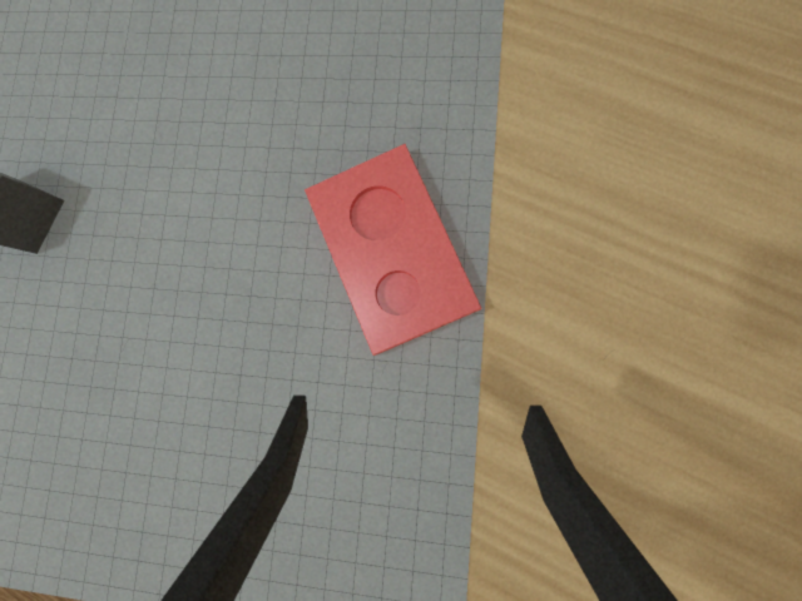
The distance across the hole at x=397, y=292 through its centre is 2.4 centimeters.
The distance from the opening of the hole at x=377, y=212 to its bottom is 0.5 centimeters.
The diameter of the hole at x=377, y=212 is 3.1 centimeters.
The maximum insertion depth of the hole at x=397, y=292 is 0.6 centimeters.
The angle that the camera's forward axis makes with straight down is 9 deg.
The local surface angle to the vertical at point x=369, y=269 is 90 deg.
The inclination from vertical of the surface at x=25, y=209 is 0 deg.
